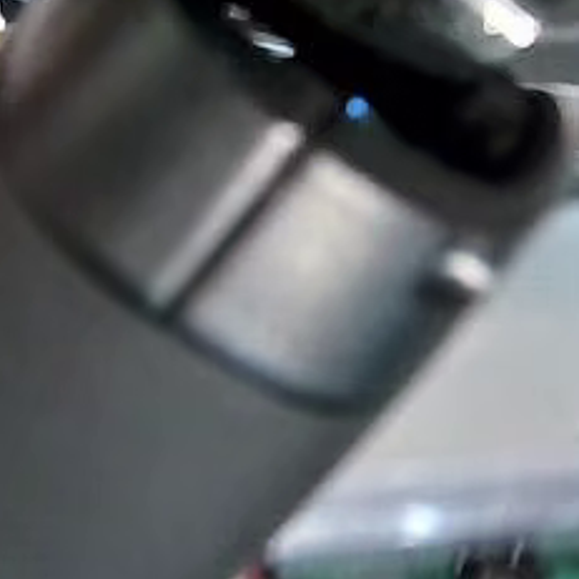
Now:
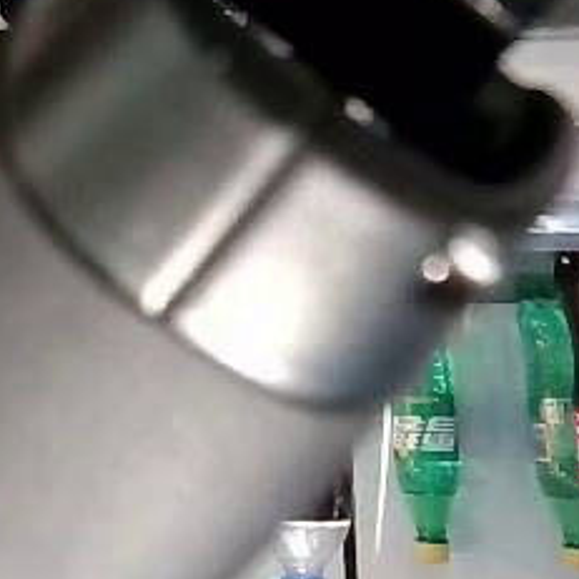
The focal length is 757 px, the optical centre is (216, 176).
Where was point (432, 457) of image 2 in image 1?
out of view
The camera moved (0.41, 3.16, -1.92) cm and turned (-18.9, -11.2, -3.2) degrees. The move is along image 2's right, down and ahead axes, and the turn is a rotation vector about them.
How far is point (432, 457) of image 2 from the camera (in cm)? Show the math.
In image 1: out of view, so can't triangulate
Depth by eye ~ 64.0 cm
